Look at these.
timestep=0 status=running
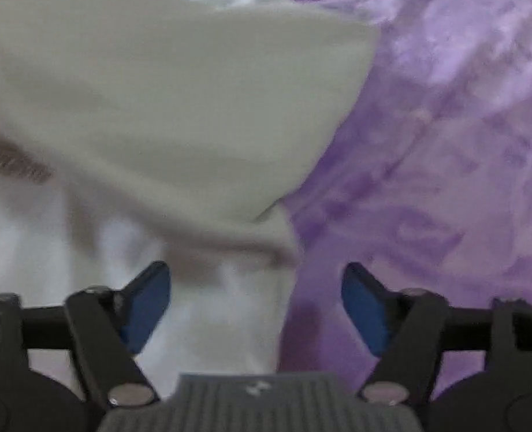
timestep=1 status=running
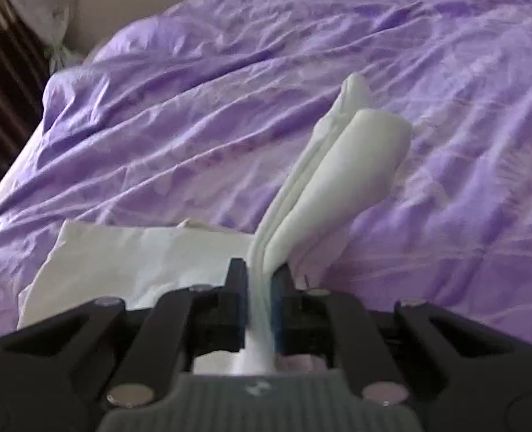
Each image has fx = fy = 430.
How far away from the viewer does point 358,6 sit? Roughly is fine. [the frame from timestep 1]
About 0.66 m.

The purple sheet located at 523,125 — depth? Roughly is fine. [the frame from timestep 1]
About 0.41 m.

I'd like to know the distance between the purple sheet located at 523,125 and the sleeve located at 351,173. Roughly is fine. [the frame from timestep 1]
About 0.37 m.

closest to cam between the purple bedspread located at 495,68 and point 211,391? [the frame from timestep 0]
Point 211,391.

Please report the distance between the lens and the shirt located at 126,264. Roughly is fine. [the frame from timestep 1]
About 0.43 m.

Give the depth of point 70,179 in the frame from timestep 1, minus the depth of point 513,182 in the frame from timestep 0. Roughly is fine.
0.31 m.

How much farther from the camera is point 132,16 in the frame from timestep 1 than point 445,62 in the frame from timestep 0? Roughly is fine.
1.35 m.

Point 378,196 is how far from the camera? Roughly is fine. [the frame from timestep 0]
About 0.22 m.

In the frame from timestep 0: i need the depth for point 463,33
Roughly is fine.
About 0.34 m.

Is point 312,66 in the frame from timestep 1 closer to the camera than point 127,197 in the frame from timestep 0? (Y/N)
N.

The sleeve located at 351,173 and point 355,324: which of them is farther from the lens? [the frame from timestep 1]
The sleeve located at 351,173.

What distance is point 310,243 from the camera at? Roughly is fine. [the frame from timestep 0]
About 0.20 m.

